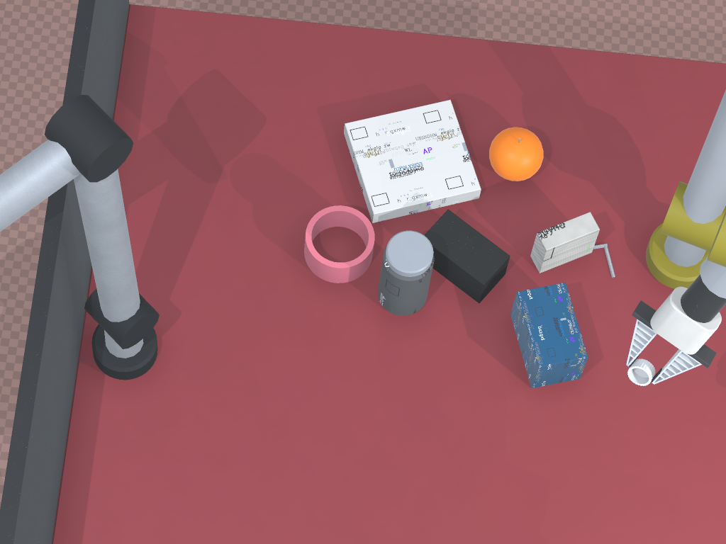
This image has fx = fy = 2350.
- Q: distance between the spot at [420, 126] and the hex key seen at [607, 257], in feet? Leave out the unit.
= 1.0
- Q: distance between the jar seen at [405, 273] and the box seen at [549, 335], in feet? Leave out the unit.
= 0.7
- Q: distance between the spot at [672, 236] and the cap seen at [641, 372], in feet? Leave out the unit.
= 1.2
- Q: distance between the spot at [103, 456] and the spot at [463, 423], in feet? Leave out the unit.
= 1.5
- Q: distance between the spot at [464, 231] and the spot at [563, 277], in feet? Leave out the unit.
= 0.5
